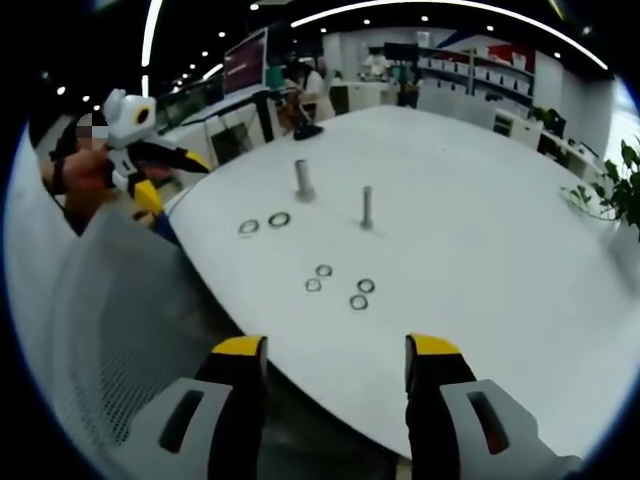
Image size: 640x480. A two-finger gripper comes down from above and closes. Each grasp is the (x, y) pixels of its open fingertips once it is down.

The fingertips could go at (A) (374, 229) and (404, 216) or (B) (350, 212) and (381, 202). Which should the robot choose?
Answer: B

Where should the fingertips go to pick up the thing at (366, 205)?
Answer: [[355, 206], [378, 209]]

